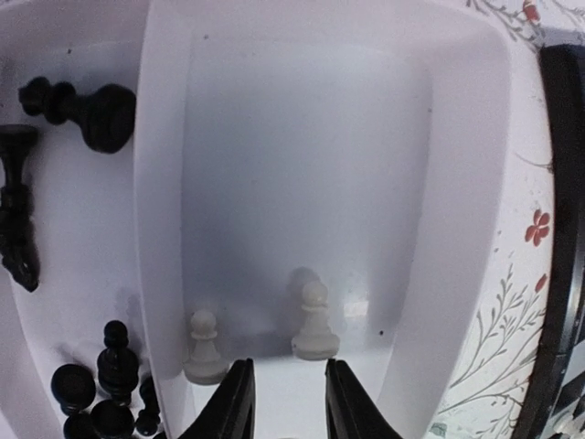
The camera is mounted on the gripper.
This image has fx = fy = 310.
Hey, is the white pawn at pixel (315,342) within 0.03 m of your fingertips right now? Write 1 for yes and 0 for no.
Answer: 1
